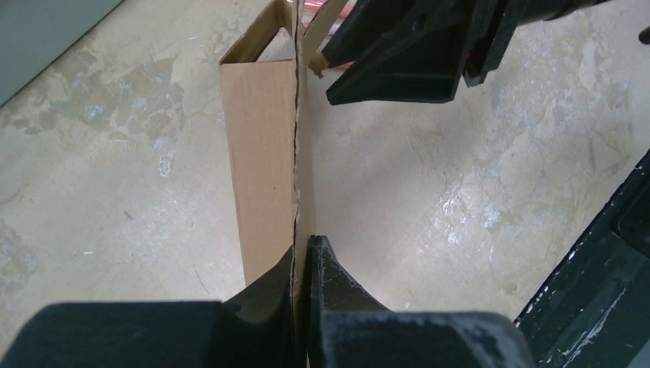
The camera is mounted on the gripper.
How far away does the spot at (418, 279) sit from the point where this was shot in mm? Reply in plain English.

Close to 330 mm.

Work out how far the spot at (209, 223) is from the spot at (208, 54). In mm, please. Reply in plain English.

166 mm or so.

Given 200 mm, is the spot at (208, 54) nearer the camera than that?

no

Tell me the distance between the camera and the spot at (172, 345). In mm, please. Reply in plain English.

Close to 31 mm.

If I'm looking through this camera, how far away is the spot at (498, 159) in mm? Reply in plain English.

Around 332 mm.

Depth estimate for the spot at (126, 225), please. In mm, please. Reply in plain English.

The spot at (126, 225) sits about 321 mm away.

